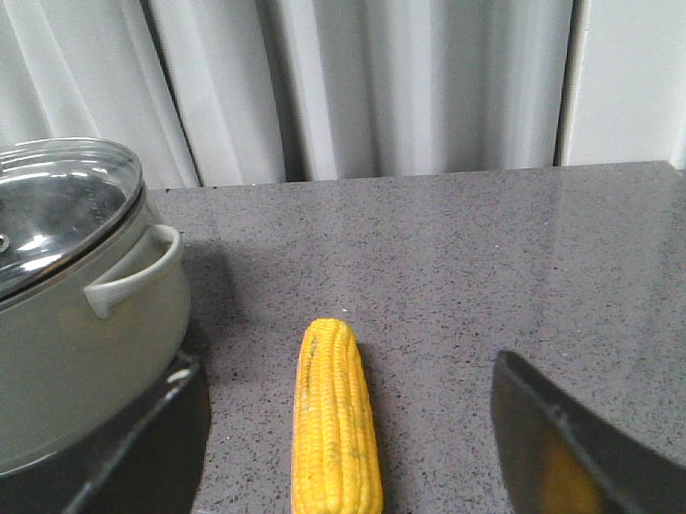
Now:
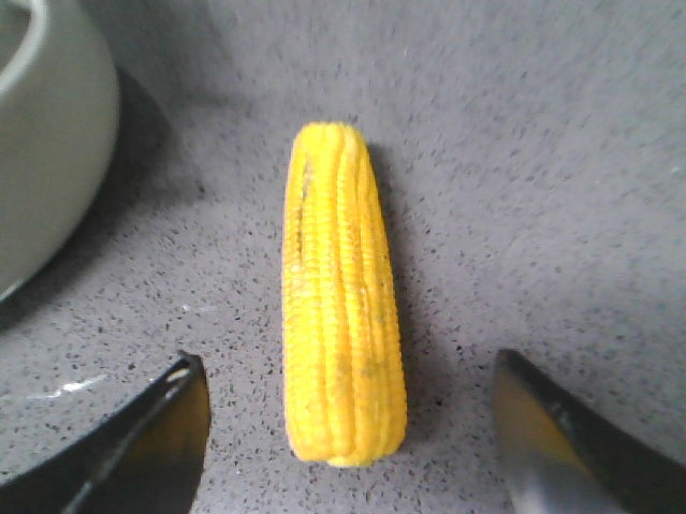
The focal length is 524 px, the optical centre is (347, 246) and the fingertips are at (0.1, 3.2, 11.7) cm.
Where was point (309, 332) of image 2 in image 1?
[312, 432]
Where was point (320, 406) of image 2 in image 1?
[318, 475]
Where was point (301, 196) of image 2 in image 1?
[309, 357]
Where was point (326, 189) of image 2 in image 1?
[326, 350]
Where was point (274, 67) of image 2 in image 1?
[292, 300]
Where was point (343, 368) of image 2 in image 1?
[335, 450]
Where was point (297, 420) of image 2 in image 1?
[301, 489]
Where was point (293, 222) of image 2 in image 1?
[303, 371]
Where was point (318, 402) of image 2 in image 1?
[317, 473]
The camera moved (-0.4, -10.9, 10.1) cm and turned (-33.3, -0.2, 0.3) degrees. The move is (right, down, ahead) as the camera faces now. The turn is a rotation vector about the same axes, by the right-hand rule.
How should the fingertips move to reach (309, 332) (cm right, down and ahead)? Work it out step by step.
Same point in image 1: (312, 432)
Lens distortion: small
Corrected for the turn = (312, 432) rotated by (33.3, 0.2, -0.3) degrees = (315, 118)
Parallax in y = 118 - 332 = -214 px
Pixels from centre = 118 - 246 = -128 px
Depth = (focal length × move down - pixels from centre × move ahead) / parallax = (524 × (-10.9) - (-128) × 10.1) / (-214) = (-5711.6 - (-1292.8)) / (-214) = -4418.8 / (-214) = 20.6 cm
Right of the camera = (x - centre x) × depth / focal length = (309 - 347) × 20.6 / 524 = -1.5 cm
Down from the camera = (y - centre y) × depth / focal length = (332 - 246) × 20.6 / 524 = 3.4 cm
From the fingertips = (right, down, depth) - fingertips = (-1.5, 3.4, 20.6) - (0.1, 3.2, 11.7) = (-1.6, 0.2, 8.9) cm
Would the fingertips close on that exact spot? no
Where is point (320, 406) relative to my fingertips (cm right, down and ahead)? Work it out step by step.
Same point in image 1: (318, 475)
Lens distortion: small
Corrected for the turn = (318, 475) rotated by (33.3, 0.2, -0.3) degrees = (322, 157)
Parallax in y = 157 - 406 = -249 px
Pixels from centre = 157 - 246 = -89 px
Depth = (focal length × move down - pixels from centre × move ahead) / parallax = (524 × (-10.9) - (-89) × 10.1) / (-249) = (-5711.6 - (-898.9)) / (-249) = -4812.7 / (-249) = 19.3 cm
Right of the camera = (x - centre x) × depth / focal length = (320 - 347) × 19.3 / 524 = -1.0 cm
Down from the camera = (y - centre y) × depth / focal length = (406 - 246) × 19.3 / 524 = 5.9 cm
From the fingertips = (right, down, depth) - fingertips = (-1.0, 5.9, 19.3) - (0.1, 3.2, 11.7) = (-1.1, 2.7, 7.6) cm
Would the fingertips close on that exact spot? no
